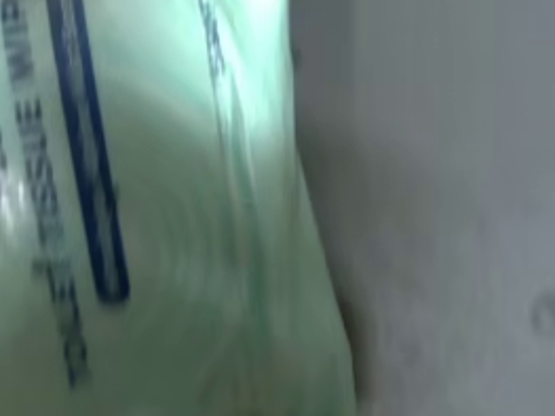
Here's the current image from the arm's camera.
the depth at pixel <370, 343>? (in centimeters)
12.4cm
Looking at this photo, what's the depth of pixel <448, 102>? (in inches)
4.8in
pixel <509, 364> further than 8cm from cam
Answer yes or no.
yes
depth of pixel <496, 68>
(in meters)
0.122m
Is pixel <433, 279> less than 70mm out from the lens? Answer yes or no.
no
